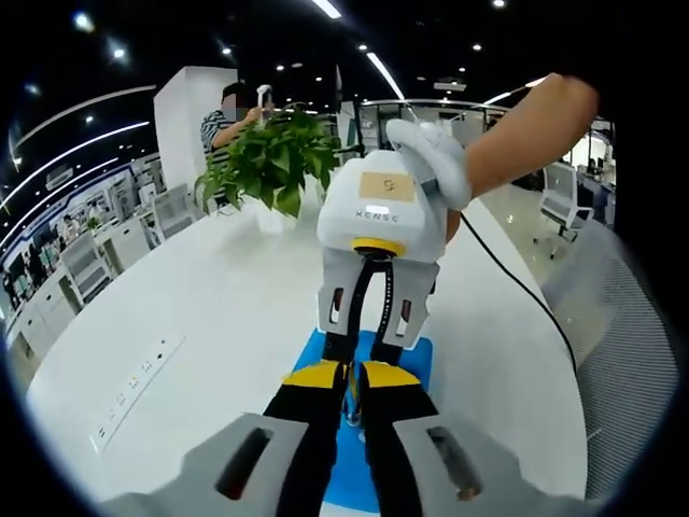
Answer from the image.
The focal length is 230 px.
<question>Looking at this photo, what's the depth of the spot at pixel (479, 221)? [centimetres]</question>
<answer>About 56.5 centimetres from the camera.</answer>
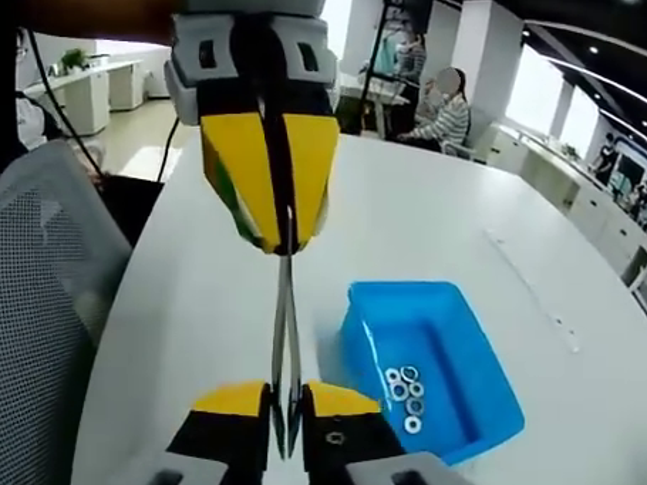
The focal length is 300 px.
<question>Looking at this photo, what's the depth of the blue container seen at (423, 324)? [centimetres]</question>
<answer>About 30.3 centimetres from the camera.</answer>
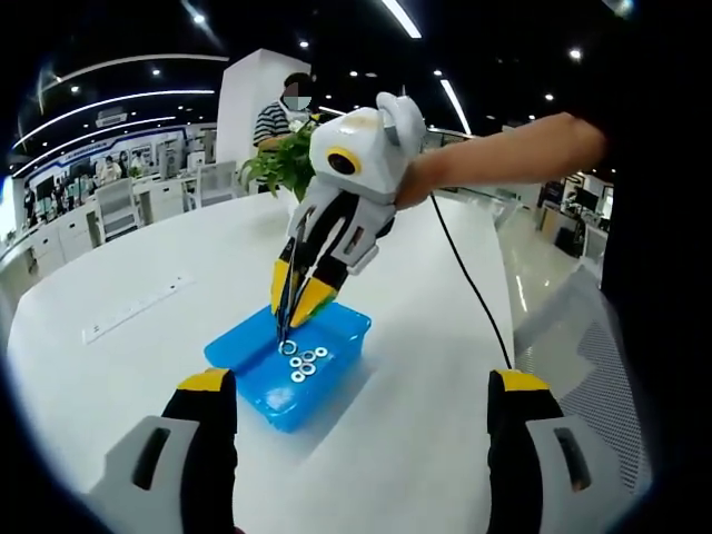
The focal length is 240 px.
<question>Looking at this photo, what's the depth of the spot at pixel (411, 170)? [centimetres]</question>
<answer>About 21.3 centimetres from the camera.</answer>
